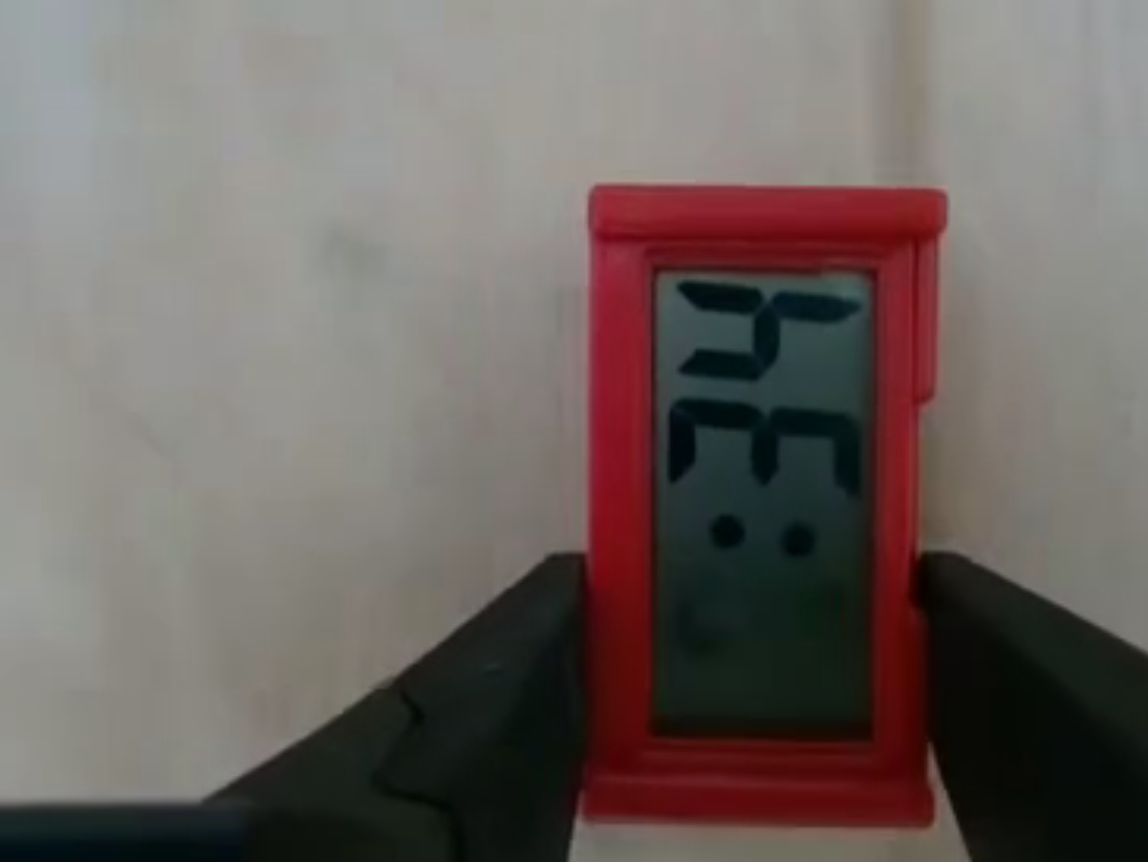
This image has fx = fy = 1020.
<question>Can you estimate how wide the small red digital clock actually is?</question>
<answer>31 mm.</answer>
<question>How long is the small red digital clock, measured along its longest visible side?</question>
<answer>59 mm.</answer>
<question>Give me the depth of the small red digital clock.</question>
<answer>97 mm.</answer>
